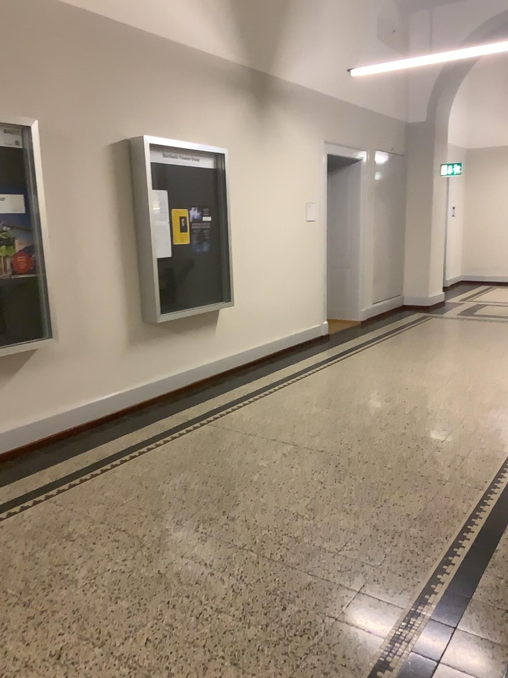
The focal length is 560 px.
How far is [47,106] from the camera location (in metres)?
3.85

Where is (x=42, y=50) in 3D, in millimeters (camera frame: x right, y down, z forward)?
(-1411, -1882, 3777)

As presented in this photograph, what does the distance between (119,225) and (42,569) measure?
107 inches

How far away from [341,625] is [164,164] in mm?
3914

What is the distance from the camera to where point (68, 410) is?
4133 mm

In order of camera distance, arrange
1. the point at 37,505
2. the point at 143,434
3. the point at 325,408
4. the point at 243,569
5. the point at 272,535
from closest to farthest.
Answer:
the point at 243,569
the point at 272,535
the point at 37,505
the point at 143,434
the point at 325,408

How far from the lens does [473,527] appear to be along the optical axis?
9.01ft

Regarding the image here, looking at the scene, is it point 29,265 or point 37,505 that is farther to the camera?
point 29,265

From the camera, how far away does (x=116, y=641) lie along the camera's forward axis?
2082 millimetres

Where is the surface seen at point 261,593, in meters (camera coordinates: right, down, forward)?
(0.04, 1.08, 2.33)

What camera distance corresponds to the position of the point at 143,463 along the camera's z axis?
143 inches

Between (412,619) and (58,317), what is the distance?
119 inches

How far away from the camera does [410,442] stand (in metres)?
3.87

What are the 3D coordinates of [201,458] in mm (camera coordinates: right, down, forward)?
(-340, 830, 3697)

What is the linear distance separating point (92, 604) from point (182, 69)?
429 cm

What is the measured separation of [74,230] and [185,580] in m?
2.68

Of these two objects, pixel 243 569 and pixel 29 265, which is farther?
pixel 29 265

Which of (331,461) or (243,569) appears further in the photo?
(331,461)

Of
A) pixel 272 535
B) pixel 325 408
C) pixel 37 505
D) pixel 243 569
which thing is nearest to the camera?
pixel 243 569

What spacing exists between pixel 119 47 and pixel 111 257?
1591 millimetres

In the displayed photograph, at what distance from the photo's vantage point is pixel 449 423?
165 inches

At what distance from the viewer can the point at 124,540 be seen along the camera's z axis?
9.00 feet

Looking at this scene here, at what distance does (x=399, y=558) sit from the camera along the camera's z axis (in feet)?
8.29
